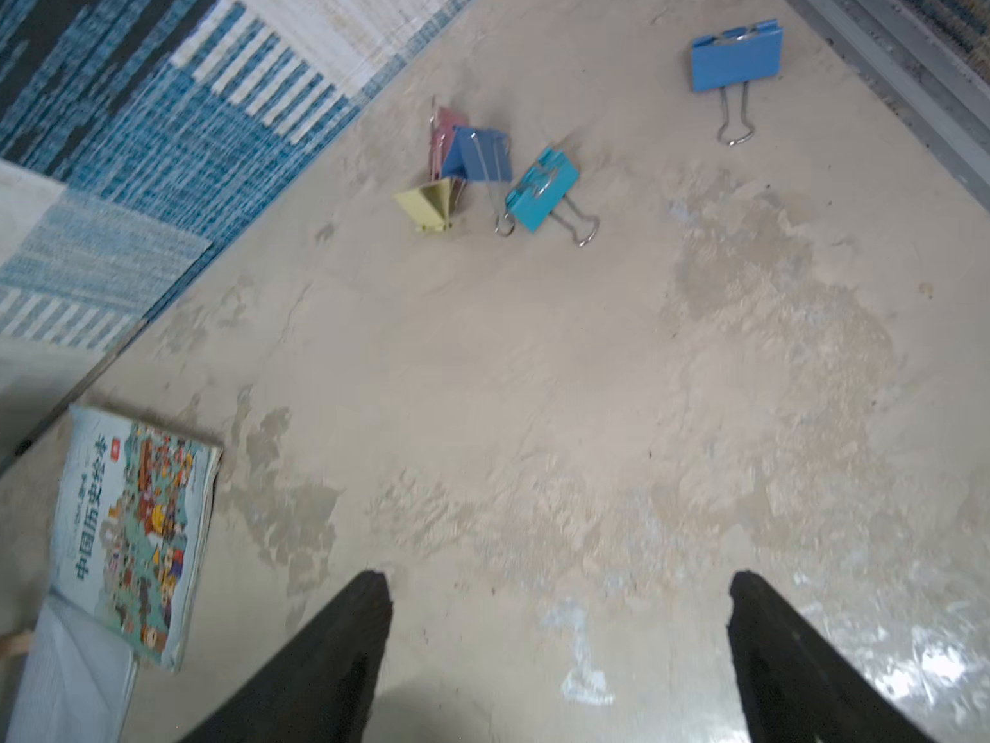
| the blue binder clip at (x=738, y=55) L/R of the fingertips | right |
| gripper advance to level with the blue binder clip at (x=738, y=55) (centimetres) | 24.9 |
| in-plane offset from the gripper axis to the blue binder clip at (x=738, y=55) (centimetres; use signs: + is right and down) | 10.7, -12.2 |
